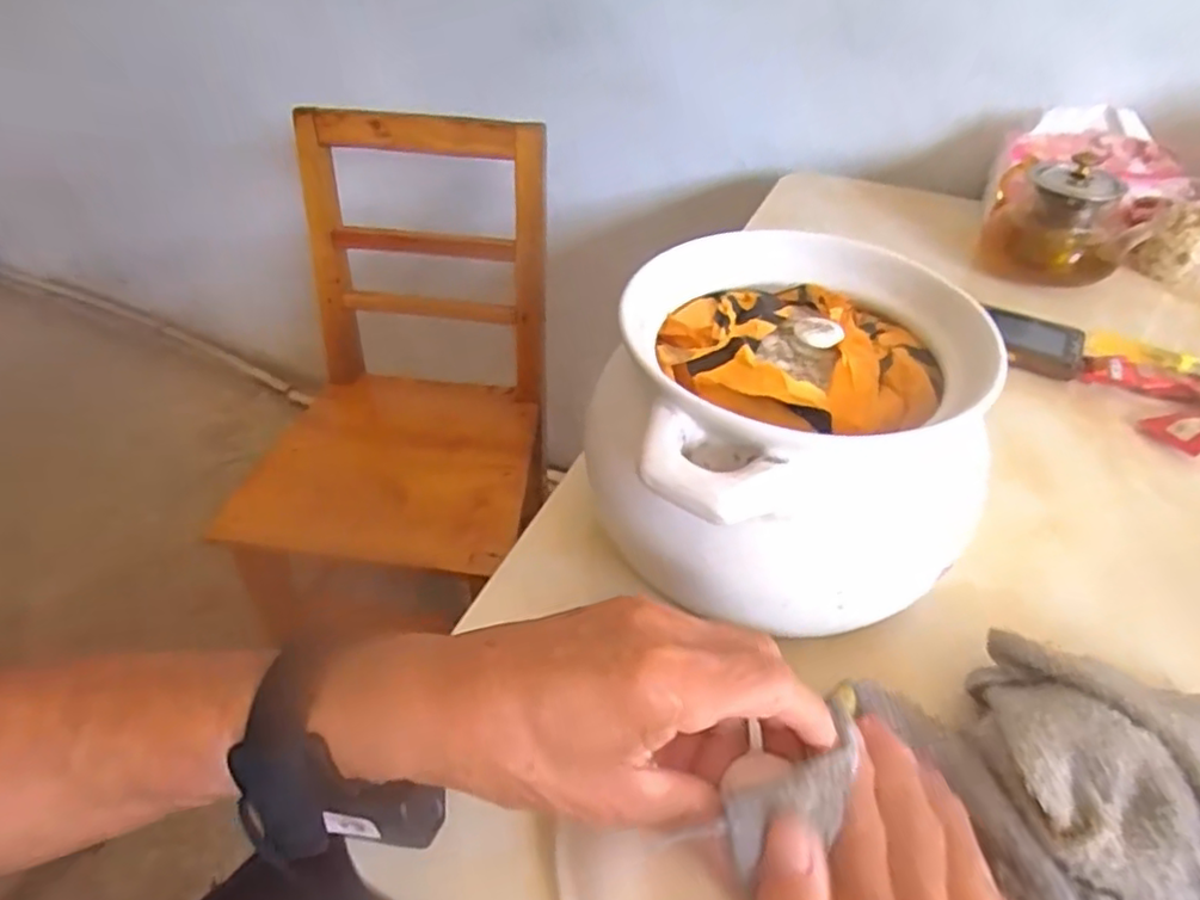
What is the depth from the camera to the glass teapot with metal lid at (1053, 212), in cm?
64.8
